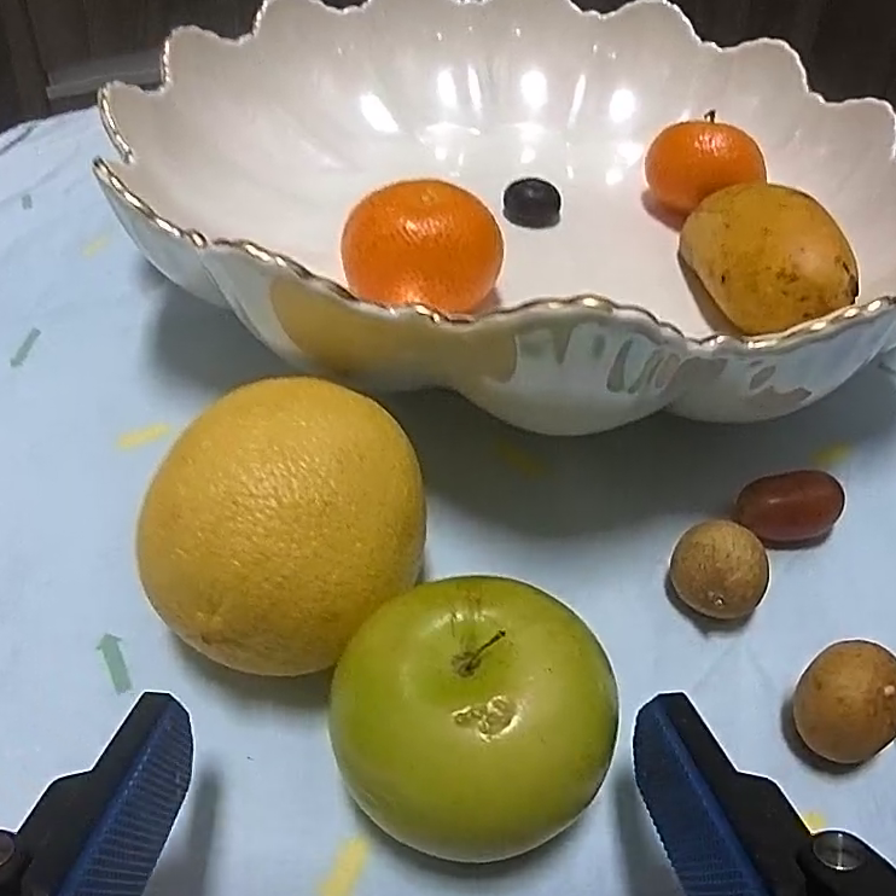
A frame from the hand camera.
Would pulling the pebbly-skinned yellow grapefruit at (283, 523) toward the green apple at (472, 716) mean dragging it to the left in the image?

no

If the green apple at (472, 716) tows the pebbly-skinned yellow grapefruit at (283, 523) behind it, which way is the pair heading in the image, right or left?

right

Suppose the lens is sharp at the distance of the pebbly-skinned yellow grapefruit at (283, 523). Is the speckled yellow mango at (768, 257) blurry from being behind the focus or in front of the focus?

behind the focus

